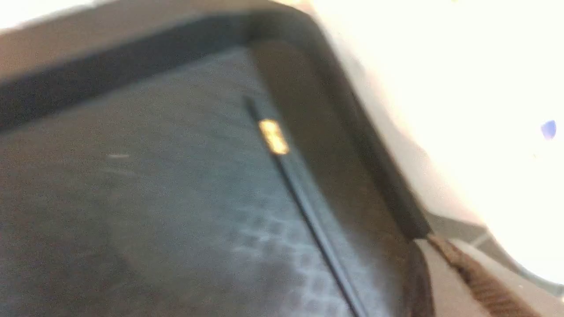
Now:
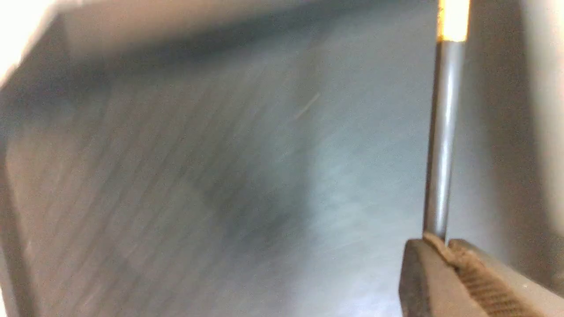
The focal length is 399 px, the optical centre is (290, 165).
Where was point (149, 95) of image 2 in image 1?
out of view
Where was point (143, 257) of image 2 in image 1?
out of view
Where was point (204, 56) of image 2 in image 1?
[8, 117]
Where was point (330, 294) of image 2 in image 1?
out of view
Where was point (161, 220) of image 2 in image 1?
out of view
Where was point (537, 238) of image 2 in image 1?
[405, 241]
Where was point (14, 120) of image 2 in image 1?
out of view
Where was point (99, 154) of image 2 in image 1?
out of view
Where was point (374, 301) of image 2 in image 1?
out of view
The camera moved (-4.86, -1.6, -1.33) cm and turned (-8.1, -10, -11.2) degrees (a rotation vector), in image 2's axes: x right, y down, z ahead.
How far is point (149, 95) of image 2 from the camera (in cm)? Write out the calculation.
Match in image 1: out of view, so can't triangulate
Depth by eye ≈ 23.5 cm
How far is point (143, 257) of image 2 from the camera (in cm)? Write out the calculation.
Match in image 1: out of view, so can't triangulate
Depth by eye ≈ 23.4 cm
